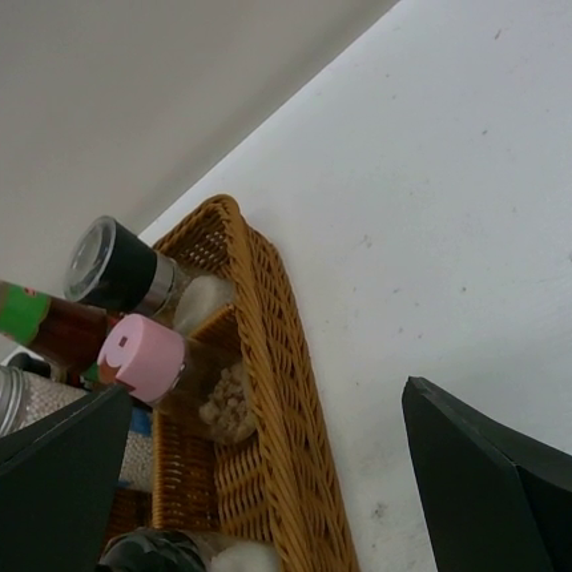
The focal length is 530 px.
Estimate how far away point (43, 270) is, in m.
0.736
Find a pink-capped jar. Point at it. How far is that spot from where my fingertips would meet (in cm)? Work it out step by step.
Where the fingertips would meet: pixel (265, 392), depth ≈ 14.9 cm
Pink-capped jar: pixel (190, 379), depth ≈ 33.0 cm
Ahead = object depth − fingertip depth = 33.0 − 14.9 = 18.1 cm
Right of the fingertips ≈ -5.3 cm
Down from the fingertips ≈ 1.6 cm
Straight-line distance = √(ahead² + right² + down²) = √(18.1² + (-5.3)² + 1.6²) = 18.9 cm
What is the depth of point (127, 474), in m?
0.367
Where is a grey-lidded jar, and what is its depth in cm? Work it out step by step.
Pixel: (116, 273)
Edge pixels: (73, 249), (203, 320)
Span in the image = √((203 − 73)² + (320 − 249)²) = 148 px
Real span ≈ 10.2 cm
Distance = focal length × real span ÷ span in the image = 530 × 10.2 ÷ 148 = 36.5 cm
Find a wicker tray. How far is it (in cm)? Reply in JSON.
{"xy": [268, 488], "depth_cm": 26.7}
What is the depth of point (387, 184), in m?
0.392
